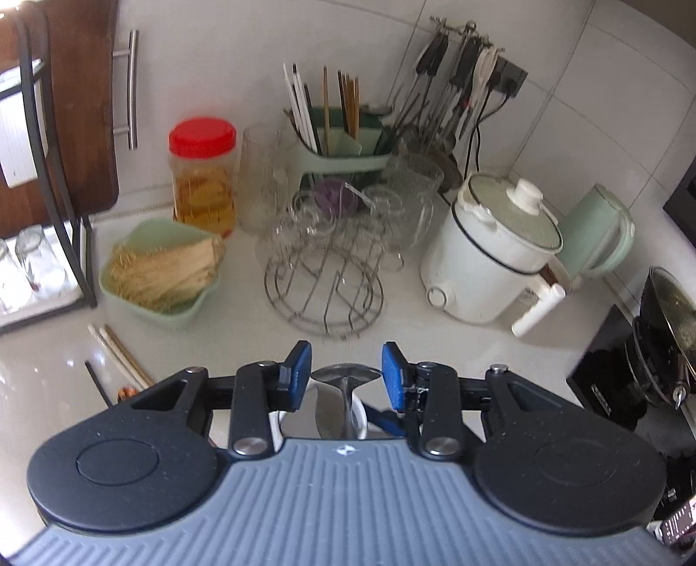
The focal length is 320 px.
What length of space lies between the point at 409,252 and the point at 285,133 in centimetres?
29.3

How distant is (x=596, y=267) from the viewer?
22.94 inches

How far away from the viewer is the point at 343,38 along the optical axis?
410mm

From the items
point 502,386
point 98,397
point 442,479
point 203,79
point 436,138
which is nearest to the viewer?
point 442,479

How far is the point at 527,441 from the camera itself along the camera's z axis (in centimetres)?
5.6

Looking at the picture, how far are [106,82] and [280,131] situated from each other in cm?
26.6

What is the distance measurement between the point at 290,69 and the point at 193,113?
0.513 ft

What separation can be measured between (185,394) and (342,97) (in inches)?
18.46

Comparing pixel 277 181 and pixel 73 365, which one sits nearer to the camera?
pixel 73 365

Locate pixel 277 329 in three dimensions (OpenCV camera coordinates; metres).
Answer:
(-0.086, 0.068, 0.400)

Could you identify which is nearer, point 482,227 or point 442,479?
point 442,479

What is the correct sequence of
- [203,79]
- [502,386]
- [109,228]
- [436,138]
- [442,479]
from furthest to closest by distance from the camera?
[436,138]
[109,228]
[203,79]
[502,386]
[442,479]

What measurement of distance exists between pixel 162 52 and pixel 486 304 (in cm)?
57.9

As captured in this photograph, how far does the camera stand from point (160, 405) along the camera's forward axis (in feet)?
0.250

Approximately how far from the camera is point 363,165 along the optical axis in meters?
0.480

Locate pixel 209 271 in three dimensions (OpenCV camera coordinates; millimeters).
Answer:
(-147, -3, 329)

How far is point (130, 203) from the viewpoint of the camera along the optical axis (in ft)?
1.437

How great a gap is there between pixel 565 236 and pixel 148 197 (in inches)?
33.72

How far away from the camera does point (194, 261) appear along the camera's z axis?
12.97 inches

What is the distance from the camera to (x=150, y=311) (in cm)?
29.4

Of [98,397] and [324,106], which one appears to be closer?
[98,397]

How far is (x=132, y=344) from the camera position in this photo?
323 millimetres

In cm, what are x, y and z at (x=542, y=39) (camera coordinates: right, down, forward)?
(50.9, -61.2, 56.5)
